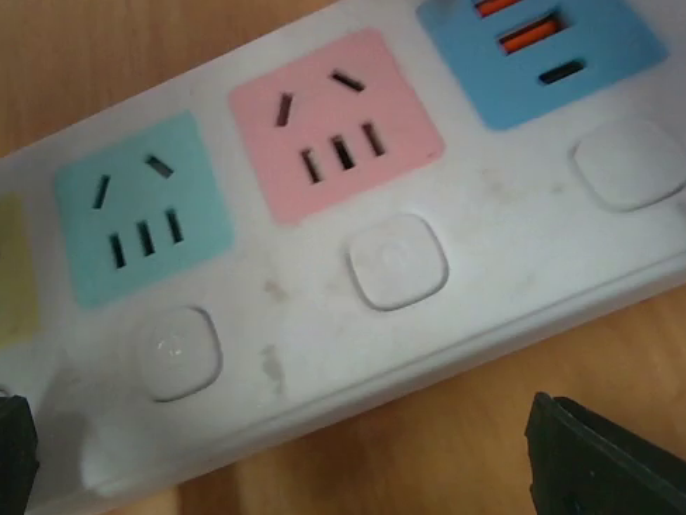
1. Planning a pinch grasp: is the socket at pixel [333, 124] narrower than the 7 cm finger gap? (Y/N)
Y
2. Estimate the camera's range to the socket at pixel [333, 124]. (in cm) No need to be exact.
11
